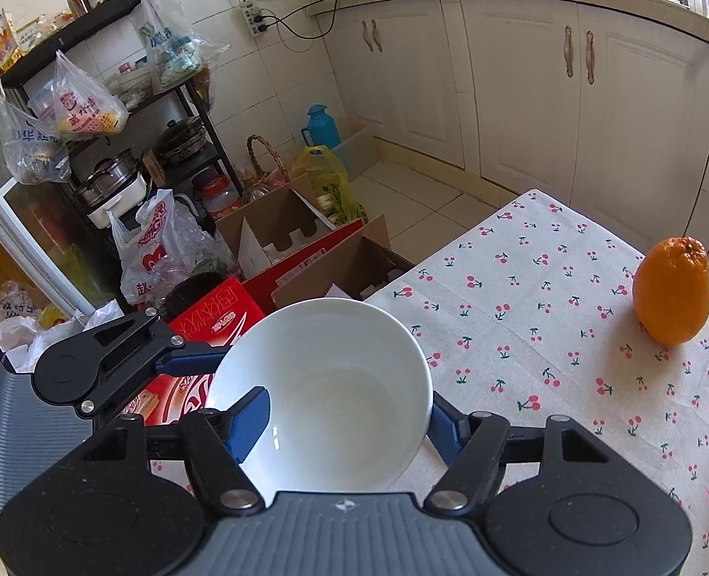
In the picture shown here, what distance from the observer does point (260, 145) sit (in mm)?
1478

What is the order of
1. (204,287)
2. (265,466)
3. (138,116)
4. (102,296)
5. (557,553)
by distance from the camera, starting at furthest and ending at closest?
(138,116) → (102,296) → (204,287) → (265,466) → (557,553)

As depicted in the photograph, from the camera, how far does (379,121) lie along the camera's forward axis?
1.532 m

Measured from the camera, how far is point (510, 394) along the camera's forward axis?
0.239 m

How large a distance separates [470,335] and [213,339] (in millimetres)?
419

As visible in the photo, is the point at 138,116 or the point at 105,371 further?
the point at 138,116

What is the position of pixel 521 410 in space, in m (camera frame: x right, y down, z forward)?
(0.122, 0.087, 0.229)

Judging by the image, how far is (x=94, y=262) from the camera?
3.517ft

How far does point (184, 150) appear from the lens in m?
1.188

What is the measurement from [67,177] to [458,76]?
1296 mm

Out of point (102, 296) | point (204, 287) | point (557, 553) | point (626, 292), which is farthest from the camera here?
point (102, 296)

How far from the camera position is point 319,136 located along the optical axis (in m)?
1.468

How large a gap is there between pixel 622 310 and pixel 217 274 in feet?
2.991

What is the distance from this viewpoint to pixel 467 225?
48.22 inches

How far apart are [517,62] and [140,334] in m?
1.063

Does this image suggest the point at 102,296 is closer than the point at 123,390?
No

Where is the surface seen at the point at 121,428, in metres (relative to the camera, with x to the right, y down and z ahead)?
(-0.060, 0.035, 0.072)

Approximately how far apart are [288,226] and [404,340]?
945 millimetres

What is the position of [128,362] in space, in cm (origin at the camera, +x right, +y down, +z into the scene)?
(-11.6, 3.6, 15.4)

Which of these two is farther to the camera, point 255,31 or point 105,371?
point 255,31

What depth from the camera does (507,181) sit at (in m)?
1.114

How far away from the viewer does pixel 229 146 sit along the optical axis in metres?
1.469

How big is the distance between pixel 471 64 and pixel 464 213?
1.826ft
